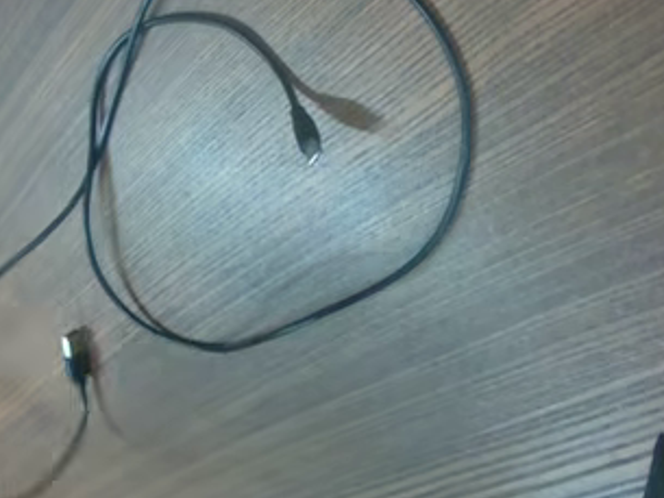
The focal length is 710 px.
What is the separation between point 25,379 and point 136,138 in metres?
0.212

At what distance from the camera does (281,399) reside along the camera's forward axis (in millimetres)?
354

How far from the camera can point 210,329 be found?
1.195 feet

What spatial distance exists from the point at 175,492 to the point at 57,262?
15.2 cm

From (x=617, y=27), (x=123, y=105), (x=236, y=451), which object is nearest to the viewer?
(x=617, y=27)

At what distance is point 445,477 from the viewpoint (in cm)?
31.8

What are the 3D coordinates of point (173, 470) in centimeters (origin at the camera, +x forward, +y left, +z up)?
(41.8, 9.3, -12.9)

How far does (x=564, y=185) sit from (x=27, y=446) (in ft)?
1.357

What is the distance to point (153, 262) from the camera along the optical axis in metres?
0.370

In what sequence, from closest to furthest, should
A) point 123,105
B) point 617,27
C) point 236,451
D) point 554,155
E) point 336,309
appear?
point 617,27
point 554,155
point 336,309
point 123,105
point 236,451

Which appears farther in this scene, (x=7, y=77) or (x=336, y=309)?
(x=7, y=77)

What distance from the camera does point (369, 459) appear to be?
338 millimetres

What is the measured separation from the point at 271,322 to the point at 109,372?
0.434 feet

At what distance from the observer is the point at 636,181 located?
237 millimetres

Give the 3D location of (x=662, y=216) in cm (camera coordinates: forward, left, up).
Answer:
(23.7, -11.1, 1.1)

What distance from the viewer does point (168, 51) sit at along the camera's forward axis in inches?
12.63

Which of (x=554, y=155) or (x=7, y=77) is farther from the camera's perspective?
(x=7, y=77)

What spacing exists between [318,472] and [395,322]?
0.100 m

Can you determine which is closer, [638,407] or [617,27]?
[617,27]

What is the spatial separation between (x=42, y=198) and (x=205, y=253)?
0.394 feet

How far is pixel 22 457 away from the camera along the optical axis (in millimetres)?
501

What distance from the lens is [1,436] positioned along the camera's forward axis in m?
0.507

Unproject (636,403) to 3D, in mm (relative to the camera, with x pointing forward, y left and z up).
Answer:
(263, -112, -56)
